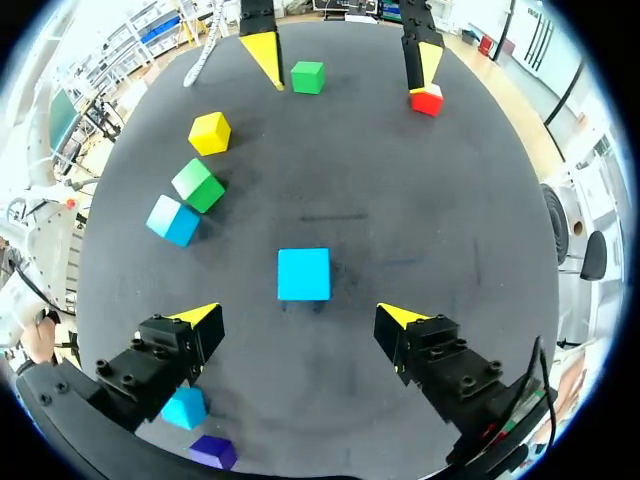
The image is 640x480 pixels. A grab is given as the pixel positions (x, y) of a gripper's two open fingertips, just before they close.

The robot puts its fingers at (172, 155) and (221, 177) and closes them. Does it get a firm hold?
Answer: No

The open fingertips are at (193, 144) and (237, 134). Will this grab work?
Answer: Yes

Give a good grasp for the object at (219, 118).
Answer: [[187, 143], [245, 133]]

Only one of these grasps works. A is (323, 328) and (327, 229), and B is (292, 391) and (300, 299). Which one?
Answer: A

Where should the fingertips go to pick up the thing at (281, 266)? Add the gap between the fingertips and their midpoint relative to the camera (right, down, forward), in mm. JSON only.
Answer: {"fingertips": [[270, 278], [344, 277]], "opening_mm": 51, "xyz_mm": [1, 31, 140]}

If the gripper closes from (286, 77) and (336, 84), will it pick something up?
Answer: Yes

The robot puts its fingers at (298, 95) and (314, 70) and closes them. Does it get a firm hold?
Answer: Yes

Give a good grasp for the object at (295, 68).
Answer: [[288, 80], [331, 84]]

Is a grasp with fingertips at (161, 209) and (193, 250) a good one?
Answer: Yes

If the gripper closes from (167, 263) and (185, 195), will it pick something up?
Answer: No

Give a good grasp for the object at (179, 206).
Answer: [[175, 193], [206, 220]]

